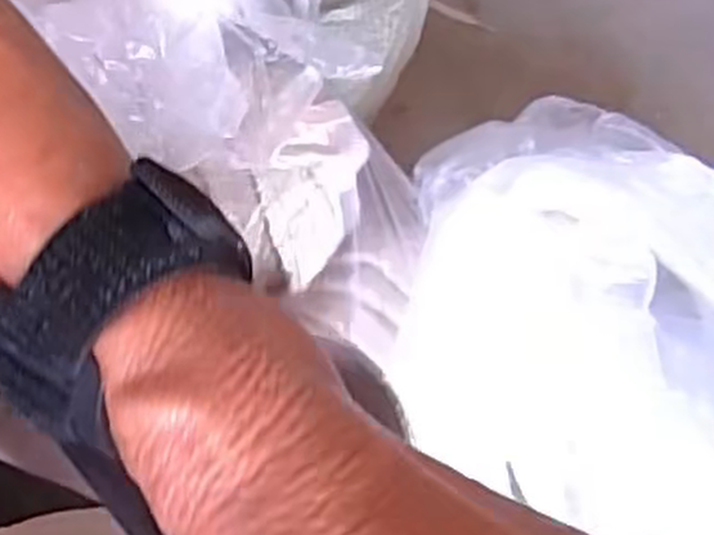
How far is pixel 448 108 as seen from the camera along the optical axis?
32.77 inches

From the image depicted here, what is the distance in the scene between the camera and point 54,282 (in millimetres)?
168

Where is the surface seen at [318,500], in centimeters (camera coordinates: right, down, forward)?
(-0.8, 3.8, 15.9)

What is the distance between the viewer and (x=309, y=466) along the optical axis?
0.162 m

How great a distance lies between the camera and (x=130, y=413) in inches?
6.45

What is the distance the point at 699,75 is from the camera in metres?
0.867

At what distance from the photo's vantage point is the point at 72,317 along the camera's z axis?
6.53 inches

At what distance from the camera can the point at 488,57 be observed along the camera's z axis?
0.852 meters

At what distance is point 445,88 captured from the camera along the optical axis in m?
0.837

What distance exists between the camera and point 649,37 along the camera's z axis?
87.3 centimetres
